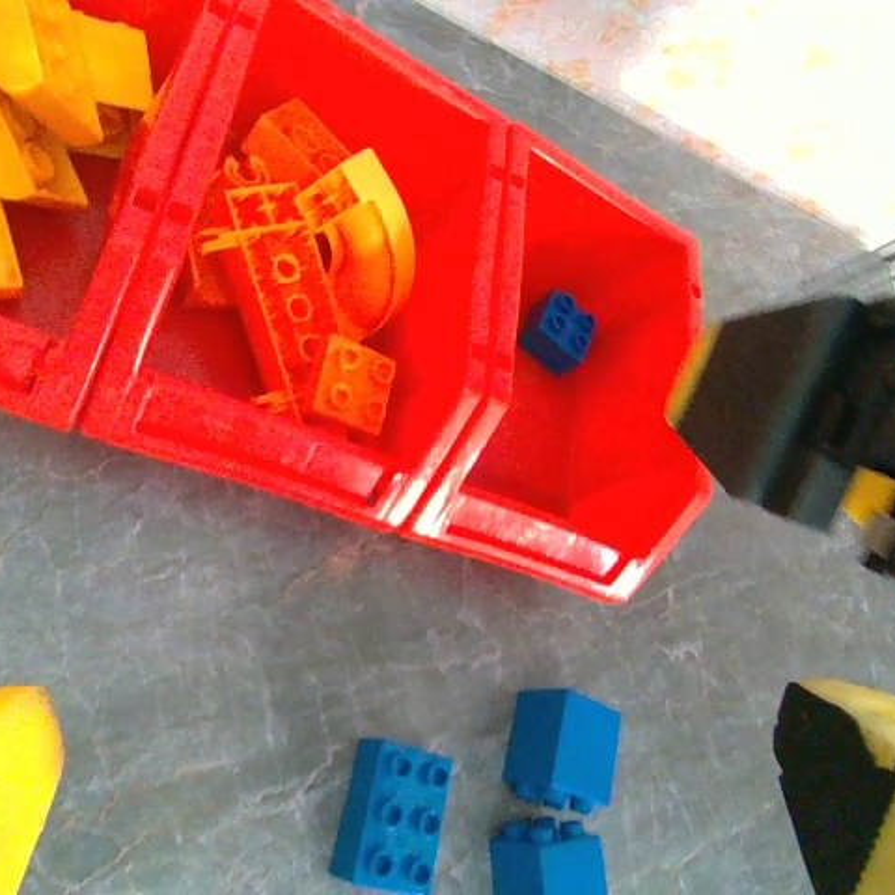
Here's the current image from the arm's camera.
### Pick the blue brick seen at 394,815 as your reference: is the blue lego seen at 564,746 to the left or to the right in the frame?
right

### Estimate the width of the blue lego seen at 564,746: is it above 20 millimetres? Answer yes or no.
yes

